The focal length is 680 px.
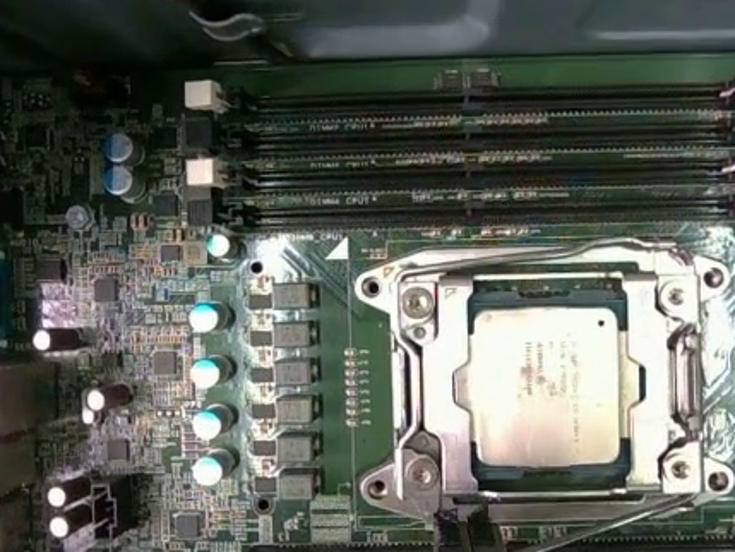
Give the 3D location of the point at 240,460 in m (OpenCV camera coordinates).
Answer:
(-0.035, 0.052, 0.192)

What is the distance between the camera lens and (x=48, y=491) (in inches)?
7.33

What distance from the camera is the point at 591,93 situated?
184 mm

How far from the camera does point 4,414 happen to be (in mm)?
176

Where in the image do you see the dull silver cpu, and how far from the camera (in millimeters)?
[545,386], 175 millimeters

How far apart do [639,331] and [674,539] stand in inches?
2.34

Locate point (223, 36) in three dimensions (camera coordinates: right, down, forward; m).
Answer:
(-0.036, -0.060, 0.179)

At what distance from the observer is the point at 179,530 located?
0.192 meters

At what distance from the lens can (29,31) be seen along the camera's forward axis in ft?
0.554

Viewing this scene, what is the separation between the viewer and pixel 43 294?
7.87 inches

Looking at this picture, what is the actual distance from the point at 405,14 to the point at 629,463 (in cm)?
13.2

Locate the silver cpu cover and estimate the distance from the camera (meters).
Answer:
[432, 376], 0.181 meters

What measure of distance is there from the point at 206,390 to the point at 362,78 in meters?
0.097

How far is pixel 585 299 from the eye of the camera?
17.9 cm

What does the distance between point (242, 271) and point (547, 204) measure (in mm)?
87

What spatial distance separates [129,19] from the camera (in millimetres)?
172
